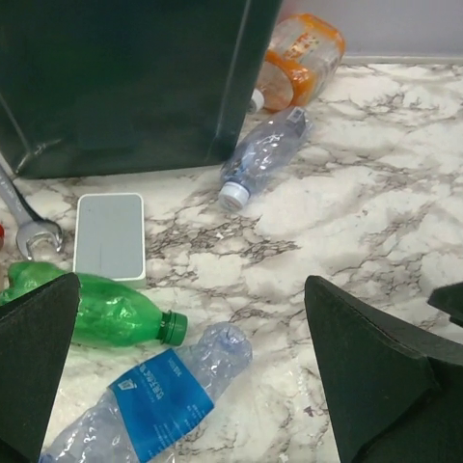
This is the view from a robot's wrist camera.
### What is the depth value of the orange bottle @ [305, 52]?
The z-distance from the camera to the orange bottle @ [305, 52] is 50.9 centimeters.

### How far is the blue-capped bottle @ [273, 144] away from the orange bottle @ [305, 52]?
The vector from the blue-capped bottle @ [273, 144] to the orange bottle @ [305, 52] has a length of 16.2 centimeters.

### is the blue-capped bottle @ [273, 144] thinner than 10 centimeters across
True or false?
true

